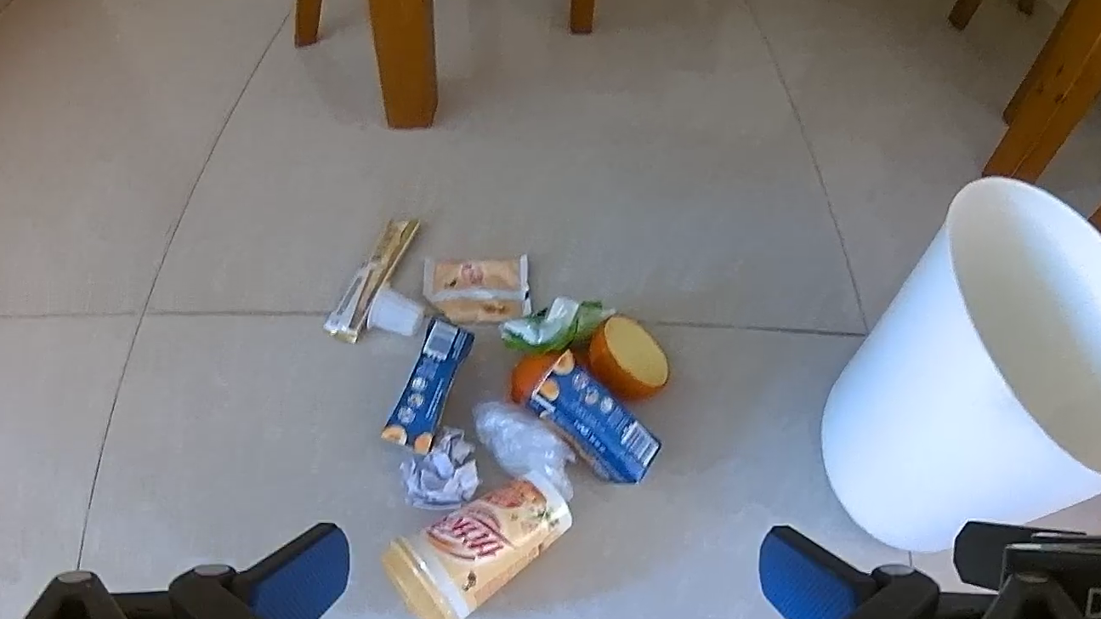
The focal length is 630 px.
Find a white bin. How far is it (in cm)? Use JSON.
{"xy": [989, 371], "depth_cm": 28.4}
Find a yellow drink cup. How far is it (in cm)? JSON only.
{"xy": [479, 551], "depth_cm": 42.0}
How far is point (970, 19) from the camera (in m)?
0.929
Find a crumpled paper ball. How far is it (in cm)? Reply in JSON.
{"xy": [440, 477], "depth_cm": 48.3}
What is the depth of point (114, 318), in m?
0.539
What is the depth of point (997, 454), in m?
0.308
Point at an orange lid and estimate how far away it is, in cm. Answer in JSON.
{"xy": [632, 358], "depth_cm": 51.8}
